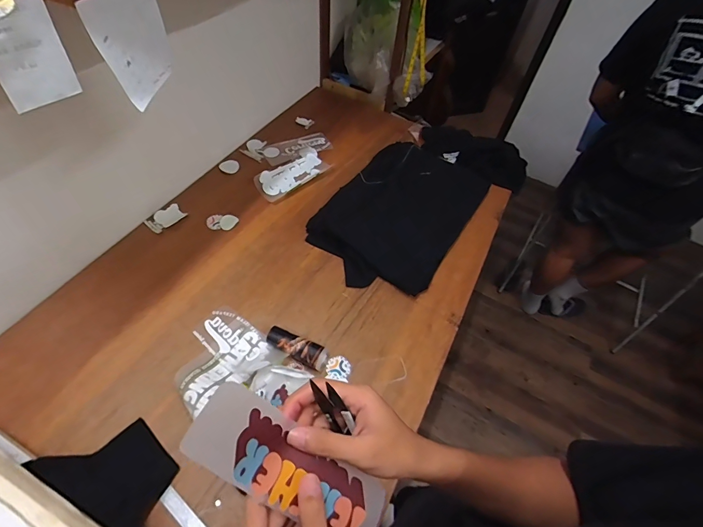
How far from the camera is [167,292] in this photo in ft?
3.055

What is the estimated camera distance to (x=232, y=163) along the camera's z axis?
47.14 inches

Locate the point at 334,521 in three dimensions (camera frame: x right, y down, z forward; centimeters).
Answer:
(-1.4, 21.3, 30.3)

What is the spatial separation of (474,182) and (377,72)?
0.547 meters

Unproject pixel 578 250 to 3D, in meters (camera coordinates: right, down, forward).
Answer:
(0.961, -0.054, 1.552)

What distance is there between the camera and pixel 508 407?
1.645 m

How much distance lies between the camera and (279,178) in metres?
1.180

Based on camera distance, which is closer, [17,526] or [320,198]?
[17,526]

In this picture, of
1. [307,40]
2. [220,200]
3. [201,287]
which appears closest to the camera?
[201,287]

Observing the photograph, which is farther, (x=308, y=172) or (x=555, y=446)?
(x=555, y=446)

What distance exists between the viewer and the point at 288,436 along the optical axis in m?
0.300

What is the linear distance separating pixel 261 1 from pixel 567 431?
6.726ft

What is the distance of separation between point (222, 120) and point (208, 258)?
1.572 feet

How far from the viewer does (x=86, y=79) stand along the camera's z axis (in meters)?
0.813

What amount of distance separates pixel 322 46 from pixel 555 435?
1.905m

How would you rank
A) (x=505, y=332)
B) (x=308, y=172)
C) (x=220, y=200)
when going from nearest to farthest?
(x=220, y=200) < (x=308, y=172) < (x=505, y=332)

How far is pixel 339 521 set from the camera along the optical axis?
0.996ft

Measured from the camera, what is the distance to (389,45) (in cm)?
131.5

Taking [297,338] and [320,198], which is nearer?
[297,338]

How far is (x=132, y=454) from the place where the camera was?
27.52 inches

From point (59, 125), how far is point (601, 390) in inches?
90.01

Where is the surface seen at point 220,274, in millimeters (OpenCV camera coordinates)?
(-346, 28, 966)

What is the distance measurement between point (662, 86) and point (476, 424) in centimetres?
135.3
